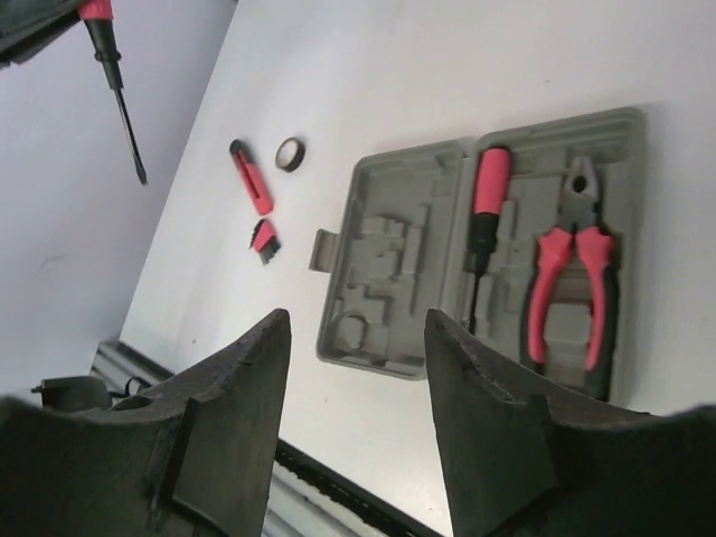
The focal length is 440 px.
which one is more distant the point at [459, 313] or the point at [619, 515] The point at [459, 313]
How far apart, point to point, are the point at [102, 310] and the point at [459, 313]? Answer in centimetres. 69.4 centimetres
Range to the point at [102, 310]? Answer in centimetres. 76.8 centimetres
